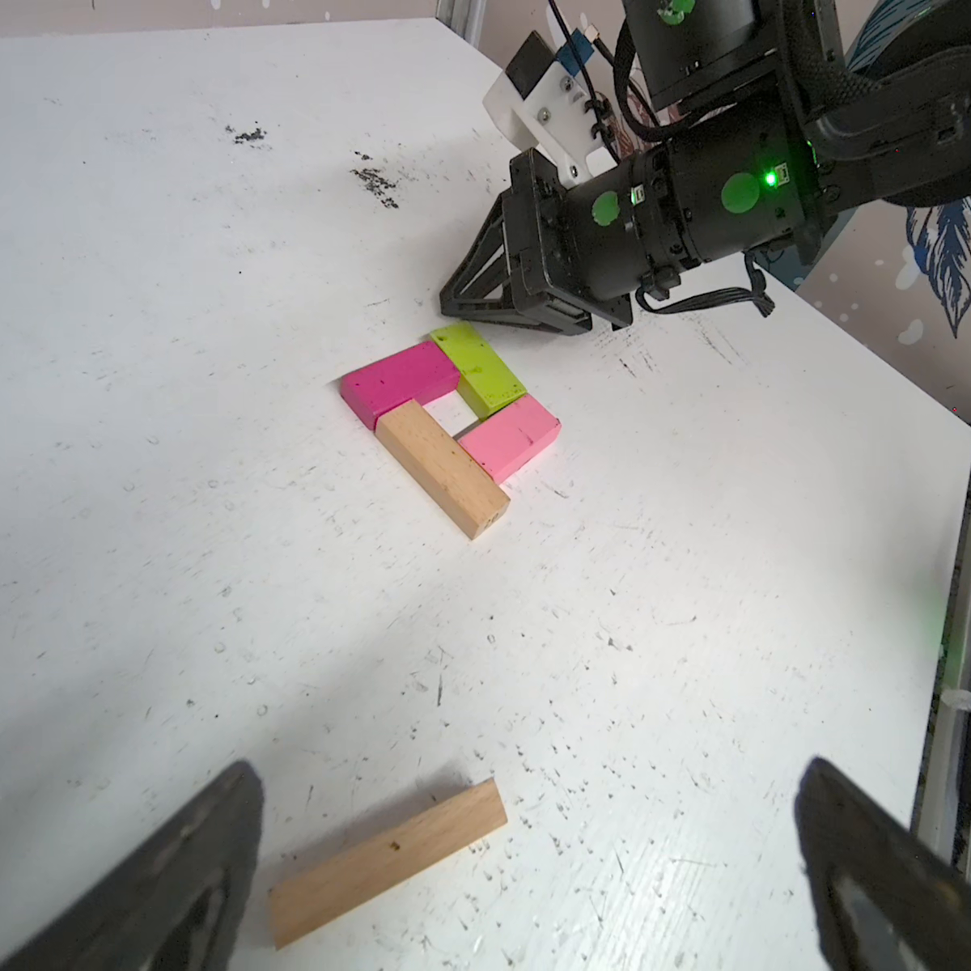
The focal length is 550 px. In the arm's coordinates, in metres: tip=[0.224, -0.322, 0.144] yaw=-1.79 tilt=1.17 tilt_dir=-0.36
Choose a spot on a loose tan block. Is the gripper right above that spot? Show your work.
Loose tan block: at (386, 858)
Where the gripper would land: (421, 857)
Error right in the image ≈ -0.010 m
Error up in the image ≈ -0.001 m
Image right, in the arm's axes = (cos(yaw), sin(yaw)) = (cos(-1.79), sin(-1.79)) = (-0.217, -0.976)
Image up, in the arm's axes = (-sin(yaw), cos(yaw)) = (0.976, -0.217)
Move = error right · image right + error up · image up = -0.010 · (-0.217, -0.976) + (-0.001) · (0.976, -0.217) = (0.001, 0.010) m
Goal = tip + move = (0.224, -0.322) + (0.001, 0.010) = (0.225, -0.312) m
Length of the move = √(0.001² + 0.010²) = 0.010 m
Lined up (within 0.02 m)? 0.010 < 0.02, so yes
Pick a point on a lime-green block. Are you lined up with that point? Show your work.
Lime-green block: at (479, 371)
Where the gripper would land: (421, 857)
Error right in the image ≈ 0.007 m
Error up in the image ≈ 0.225 m
Image right, in the arm's axes = (cos(yaw), sin(yaw)) = (cos(-1.79), sin(-1.79)) = (-0.217, -0.976)
Image up, in the arm's axes = (-sin(yaw), cos(yaw)) = (0.976, -0.217)
Move = error right · image right + error up · image up = 0.007 · (-0.217, -0.976) + 0.225 · (0.976, -0.217) = (0.218, -0.056) m
Goal = tip + move = (0.224, -0.322) + (0.218, -0.056) = (0.442, -0.378) m
Length of the move = √(0.218² + (-0.056)²) = 0.225 m
Lined up (within 0.02 m)? 0.225 ≥ 0.02, so no
